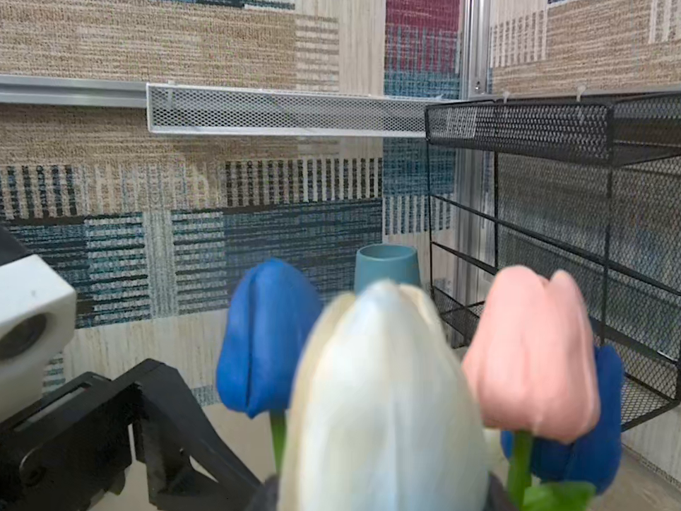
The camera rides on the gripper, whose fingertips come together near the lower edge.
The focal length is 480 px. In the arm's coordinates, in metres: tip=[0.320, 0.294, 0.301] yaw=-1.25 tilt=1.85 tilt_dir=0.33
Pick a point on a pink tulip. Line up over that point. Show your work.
Pink tulip: pixel (528, 360)
Spot straight below the gripper: (376, 506)
Gap right in the image ≈ 0.036 m
Gap up in the image ≈ 0.023 m
Image right, in the arm's axes = (cos(yaw), sin(yaw)) = (cos(-1.25), sin(-1.25)) = (0.315, -0.949)
Image up, in the arm's axes = (-sin(yaw), cos(yaw)) = (0.949, 0.315)
Move = gap right · image right + gap up · image up = 0.036 · (0.315, -0.949) + 0.023 · (0.949, 0.315) = (0.033, -0.027) m
New position = tip + move = (0.320, 0.294) + (0.033, -0.027) = (0.353, 0.267) m
Length of the move = √(0.033² + (-0.027)²) = 0.043 m
Lined up before the move (within 0.02 m)? 0.043 ≥ 0.02, so no
